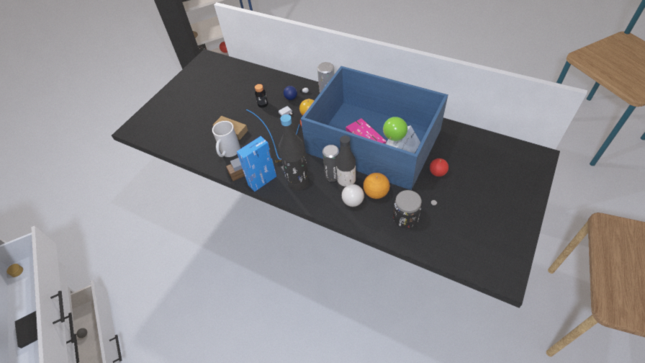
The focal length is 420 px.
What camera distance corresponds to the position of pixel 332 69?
5.231 feet

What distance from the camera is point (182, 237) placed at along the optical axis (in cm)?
216.2

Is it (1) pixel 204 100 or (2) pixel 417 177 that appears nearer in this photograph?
(2) pixel 417 177

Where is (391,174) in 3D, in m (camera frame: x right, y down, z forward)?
(0.225, -0.022, 1.362)

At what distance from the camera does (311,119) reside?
4.676 feet

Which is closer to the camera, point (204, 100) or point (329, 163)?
point (329, 163)

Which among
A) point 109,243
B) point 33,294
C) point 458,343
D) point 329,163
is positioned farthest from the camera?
point 109,243

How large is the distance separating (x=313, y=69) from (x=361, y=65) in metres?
0.257

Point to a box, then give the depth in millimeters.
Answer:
(257,163), 1337 millimeters

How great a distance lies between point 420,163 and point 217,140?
700 millimetres

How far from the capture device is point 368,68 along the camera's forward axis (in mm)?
1762

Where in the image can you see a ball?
(290, 93)

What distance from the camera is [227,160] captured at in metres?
1.508

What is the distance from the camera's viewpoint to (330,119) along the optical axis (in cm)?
158.0

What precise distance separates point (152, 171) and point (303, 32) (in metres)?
1.274

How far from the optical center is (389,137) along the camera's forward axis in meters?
1.346

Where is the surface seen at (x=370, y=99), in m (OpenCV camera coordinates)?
(0.180, -0.310, 1.565)

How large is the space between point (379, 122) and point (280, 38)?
0.661 metres

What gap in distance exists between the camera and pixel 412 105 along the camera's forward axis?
58.60 inches

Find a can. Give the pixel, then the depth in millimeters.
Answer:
(325, 74), 1592 millimeters
